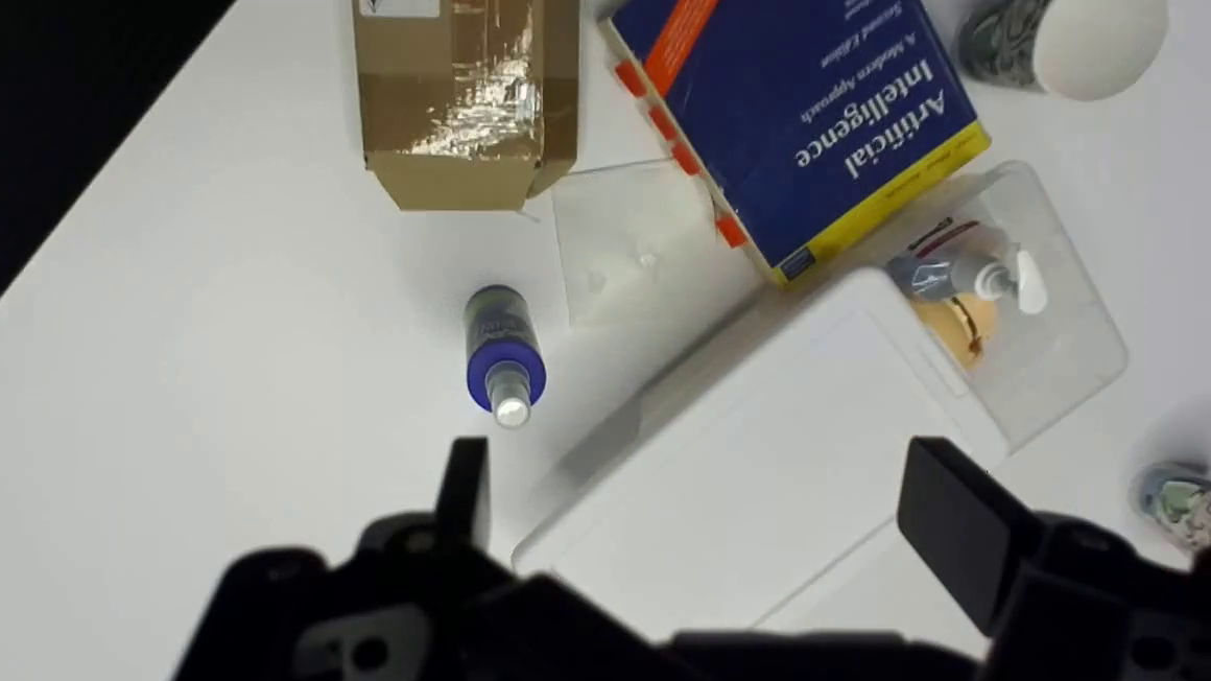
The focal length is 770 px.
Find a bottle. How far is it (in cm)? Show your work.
Position in the image: (507, 374)
Edges: (468, 358), (540, 355)
Size in the image = √((540 − 468)² + (358 − 355)²) = 72 px
True size ≈ 4.5 cm
Depth = focal length × true size ÷ size in the image = 770 × 4.5 ÷ 72 = 48.1 cm
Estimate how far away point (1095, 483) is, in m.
0.74
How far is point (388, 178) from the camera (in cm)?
53.1
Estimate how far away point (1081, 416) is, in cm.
71.1
